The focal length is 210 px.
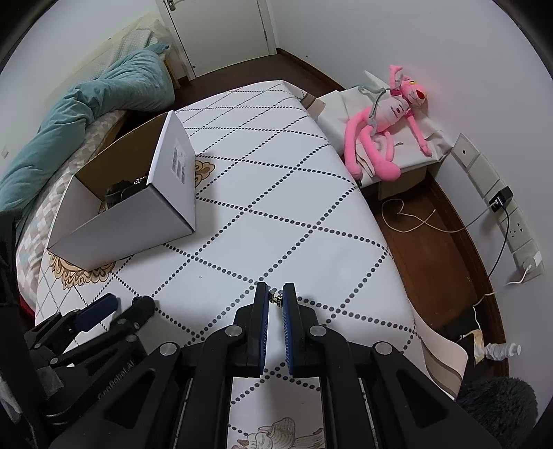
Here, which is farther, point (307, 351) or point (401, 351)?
point (401, 351)

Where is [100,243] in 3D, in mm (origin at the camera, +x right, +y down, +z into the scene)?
(-171, 9, 157)

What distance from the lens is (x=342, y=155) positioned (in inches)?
22.98

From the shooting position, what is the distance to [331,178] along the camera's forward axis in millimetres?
187

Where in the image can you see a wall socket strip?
[511, 221]

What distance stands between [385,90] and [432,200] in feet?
1.350

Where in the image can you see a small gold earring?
[275,298]

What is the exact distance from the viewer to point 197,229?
0.188 m

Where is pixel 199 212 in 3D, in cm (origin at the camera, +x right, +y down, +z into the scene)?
(-7.3, -2.2, 19.7)

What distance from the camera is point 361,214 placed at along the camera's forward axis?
0.546 ft

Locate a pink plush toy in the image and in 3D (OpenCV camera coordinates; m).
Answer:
(387, 124), at (0.349, -0.343, 0.530)

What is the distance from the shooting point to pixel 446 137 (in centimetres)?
43.4

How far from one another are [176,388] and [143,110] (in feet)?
4.077

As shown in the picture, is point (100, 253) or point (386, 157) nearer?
point (100, 253)

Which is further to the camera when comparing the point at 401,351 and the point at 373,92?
the point at 373,92

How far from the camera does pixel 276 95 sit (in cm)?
28.0

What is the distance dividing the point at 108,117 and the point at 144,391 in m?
0.970

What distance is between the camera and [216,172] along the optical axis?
0.718 ft

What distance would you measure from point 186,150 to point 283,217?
0.131 meters

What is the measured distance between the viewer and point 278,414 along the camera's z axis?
10.8 cm
